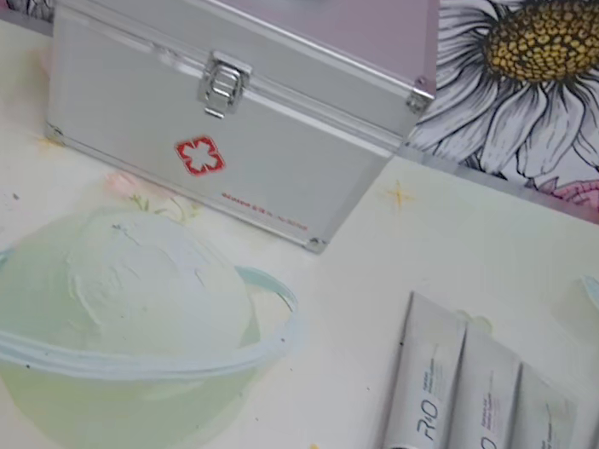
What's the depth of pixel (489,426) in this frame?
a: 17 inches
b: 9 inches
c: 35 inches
a: 17 inches
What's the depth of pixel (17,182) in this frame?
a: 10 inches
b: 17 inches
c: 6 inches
b: 17 inches
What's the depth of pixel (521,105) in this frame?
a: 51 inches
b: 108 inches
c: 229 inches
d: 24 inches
d: 24 inches
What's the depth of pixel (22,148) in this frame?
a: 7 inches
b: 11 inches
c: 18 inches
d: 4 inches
c: 18 inches
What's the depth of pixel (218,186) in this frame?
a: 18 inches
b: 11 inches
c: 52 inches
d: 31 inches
a: 18 inches
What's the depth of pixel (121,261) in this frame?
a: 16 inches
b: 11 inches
a: 16 inches
